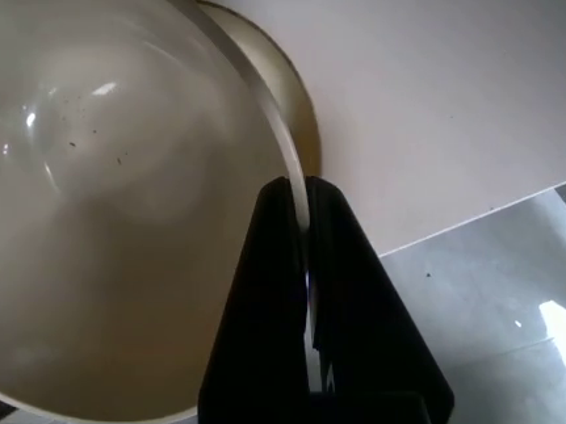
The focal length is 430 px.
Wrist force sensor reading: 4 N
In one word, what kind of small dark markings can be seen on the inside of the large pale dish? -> Specks
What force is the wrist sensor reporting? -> 4 N
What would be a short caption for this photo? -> Gripper holding a bowl's rim
Looking at this photo, is the bowl near (45, 162) farther from the camera than the surface at (373, 148)? Format: JSON -> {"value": false}
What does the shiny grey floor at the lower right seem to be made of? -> Glossy tiles
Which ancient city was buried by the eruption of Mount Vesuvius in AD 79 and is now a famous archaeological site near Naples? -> Pompeii
Does the surface at (448, 74) fall at a range of less than 20 inches from the camera? Format: JSON -> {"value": true}
